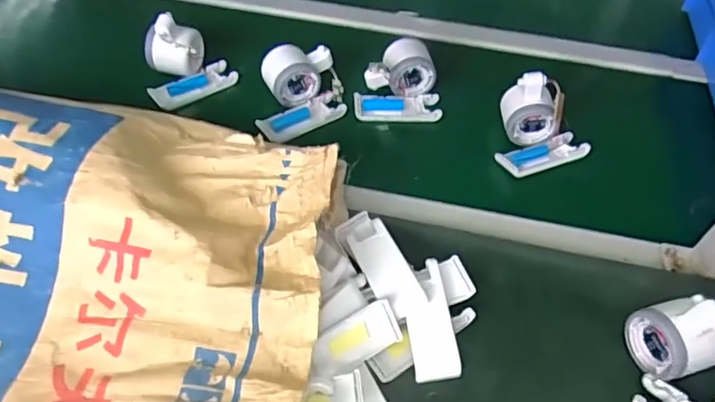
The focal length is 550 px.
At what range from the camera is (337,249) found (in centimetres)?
52.7

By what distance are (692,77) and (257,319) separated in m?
0.685

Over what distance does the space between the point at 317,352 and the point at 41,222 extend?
0.834 feet

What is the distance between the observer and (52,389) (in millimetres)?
412

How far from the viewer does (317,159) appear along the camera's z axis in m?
0.495

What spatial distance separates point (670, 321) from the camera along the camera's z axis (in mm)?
448

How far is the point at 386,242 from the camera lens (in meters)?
0.512

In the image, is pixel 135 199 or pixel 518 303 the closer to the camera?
pixel 135 199

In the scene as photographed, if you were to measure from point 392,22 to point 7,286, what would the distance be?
0.567 meters

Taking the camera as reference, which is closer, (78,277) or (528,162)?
(78,277)

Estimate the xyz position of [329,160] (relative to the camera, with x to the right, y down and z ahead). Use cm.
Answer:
(-2.5, -3.6, 48.9)

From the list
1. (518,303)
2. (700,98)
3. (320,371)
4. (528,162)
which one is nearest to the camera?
(320,371)

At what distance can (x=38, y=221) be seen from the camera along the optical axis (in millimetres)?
461

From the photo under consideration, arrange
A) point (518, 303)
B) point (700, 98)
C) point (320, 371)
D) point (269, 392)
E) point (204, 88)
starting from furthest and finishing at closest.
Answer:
point (700, 98), point (204, 88), point (518, 303), point (320, 371), point (269, 392)

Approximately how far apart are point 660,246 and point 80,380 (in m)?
0.552

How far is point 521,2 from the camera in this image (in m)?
0.928

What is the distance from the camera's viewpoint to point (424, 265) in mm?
513

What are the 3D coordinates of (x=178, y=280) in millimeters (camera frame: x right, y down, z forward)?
(-138, 61, 427)

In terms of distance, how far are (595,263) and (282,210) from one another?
0.298m

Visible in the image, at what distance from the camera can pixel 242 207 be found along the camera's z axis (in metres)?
0.487

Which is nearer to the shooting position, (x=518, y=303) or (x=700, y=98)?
(x=518, y=303)

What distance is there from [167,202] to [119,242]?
0.049m

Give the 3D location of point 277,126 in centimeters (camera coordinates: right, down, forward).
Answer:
(-9.5, -8.9, 66.0)
